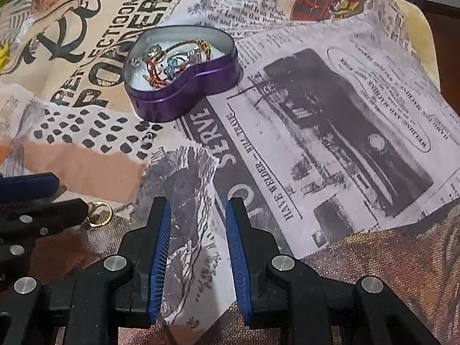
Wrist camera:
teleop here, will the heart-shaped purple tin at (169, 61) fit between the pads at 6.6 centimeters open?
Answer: No.
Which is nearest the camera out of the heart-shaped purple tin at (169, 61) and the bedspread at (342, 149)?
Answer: bedspread
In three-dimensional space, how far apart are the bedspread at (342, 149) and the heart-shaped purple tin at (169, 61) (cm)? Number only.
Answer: 16.0
